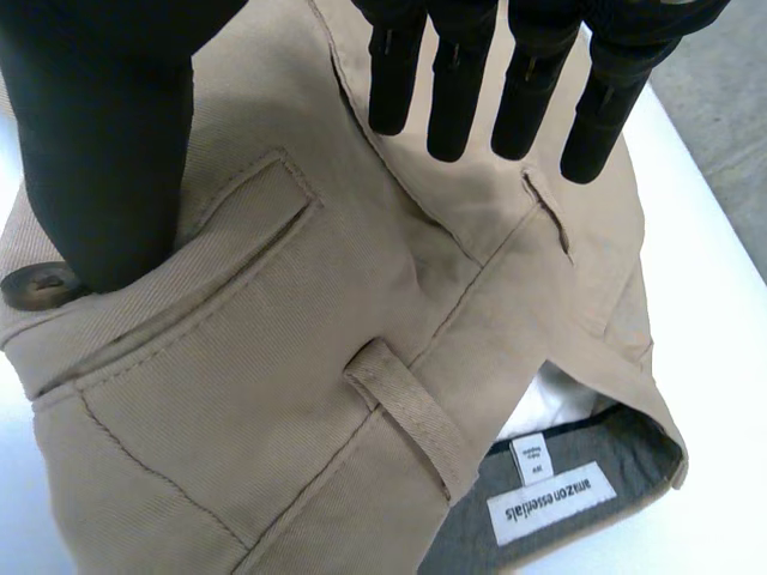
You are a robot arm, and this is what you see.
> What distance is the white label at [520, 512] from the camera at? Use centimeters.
The camera is 20.5 centimeters from the white label at [520, 512].
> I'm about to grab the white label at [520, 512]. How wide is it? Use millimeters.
That'd be about 18 millimeters.
